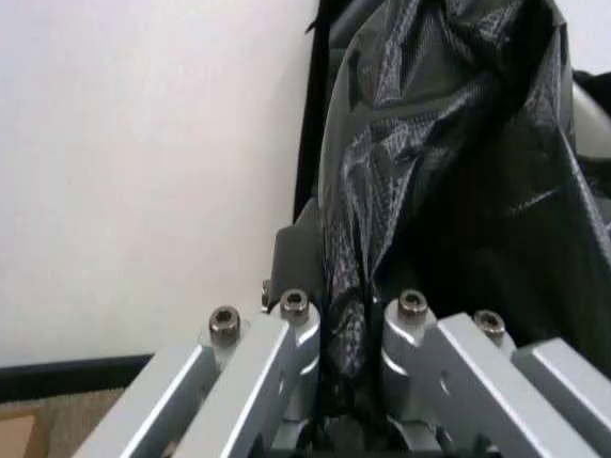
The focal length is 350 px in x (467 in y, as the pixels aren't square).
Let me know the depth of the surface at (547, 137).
0.110 m
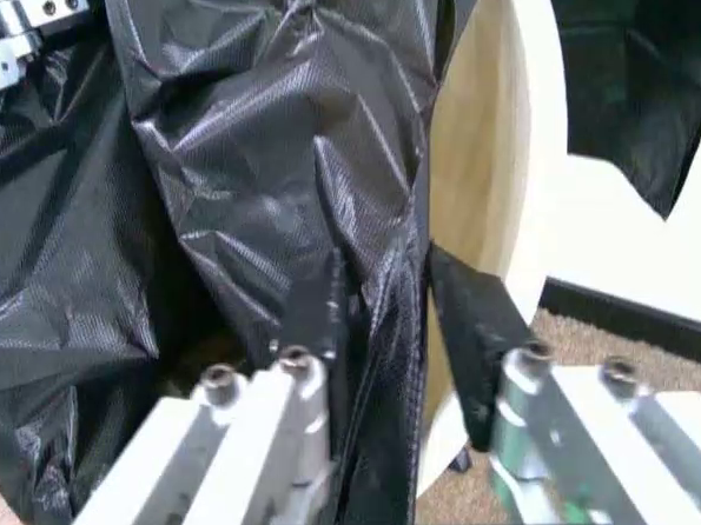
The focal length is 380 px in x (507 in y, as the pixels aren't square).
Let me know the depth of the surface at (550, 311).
0.609 m
